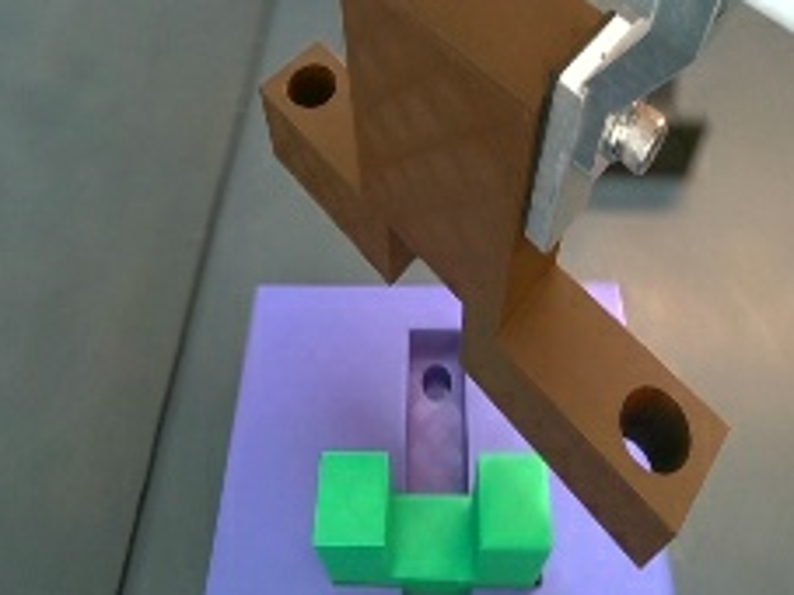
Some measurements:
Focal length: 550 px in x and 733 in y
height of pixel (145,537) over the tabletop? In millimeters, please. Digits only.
0
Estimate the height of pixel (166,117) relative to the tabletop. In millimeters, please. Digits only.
49
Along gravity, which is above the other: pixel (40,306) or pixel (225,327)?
pixel (40,306)
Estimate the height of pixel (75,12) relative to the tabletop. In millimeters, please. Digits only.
110
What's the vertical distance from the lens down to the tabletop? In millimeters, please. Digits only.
346
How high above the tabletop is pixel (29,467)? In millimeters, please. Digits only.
58
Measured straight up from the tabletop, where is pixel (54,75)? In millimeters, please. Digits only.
106
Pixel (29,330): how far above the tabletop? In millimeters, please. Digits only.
75
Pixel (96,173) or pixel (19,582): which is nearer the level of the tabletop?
pixel (19,582)
